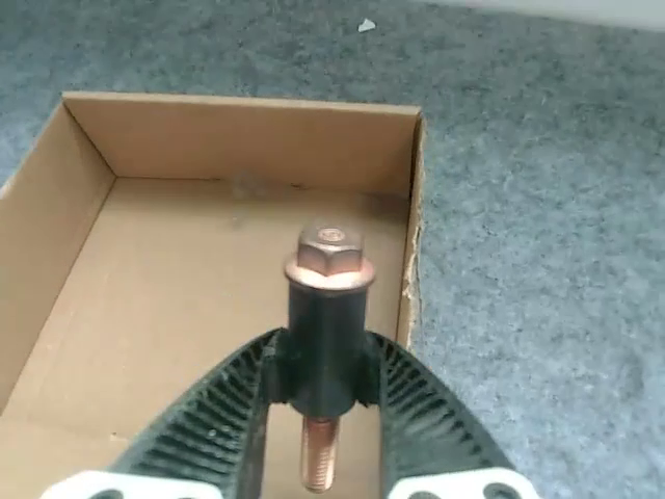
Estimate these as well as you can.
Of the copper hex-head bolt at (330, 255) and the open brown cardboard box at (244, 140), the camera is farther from the open brown cardboard box.
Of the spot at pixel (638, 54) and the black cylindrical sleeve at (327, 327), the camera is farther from the spot at pixel (638, 54).
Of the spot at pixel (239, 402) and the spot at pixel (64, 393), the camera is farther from the spot at pixel (64, 393).
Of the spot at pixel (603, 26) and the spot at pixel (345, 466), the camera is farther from the spot at pixel (603, 26).
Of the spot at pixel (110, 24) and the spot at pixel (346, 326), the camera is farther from the spot at pixel (110, 24).
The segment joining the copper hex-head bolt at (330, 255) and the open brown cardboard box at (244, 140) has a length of 12.1 cm.
